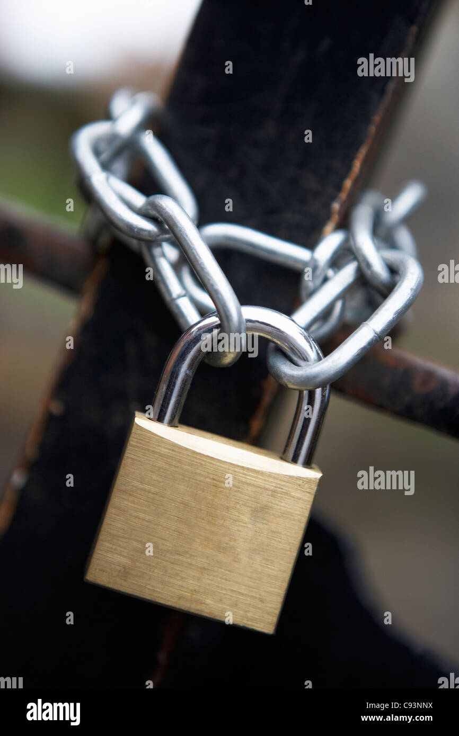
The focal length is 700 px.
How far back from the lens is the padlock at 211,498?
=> 15.8 cm
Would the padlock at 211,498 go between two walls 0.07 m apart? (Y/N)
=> Y
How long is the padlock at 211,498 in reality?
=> 7.1 cm
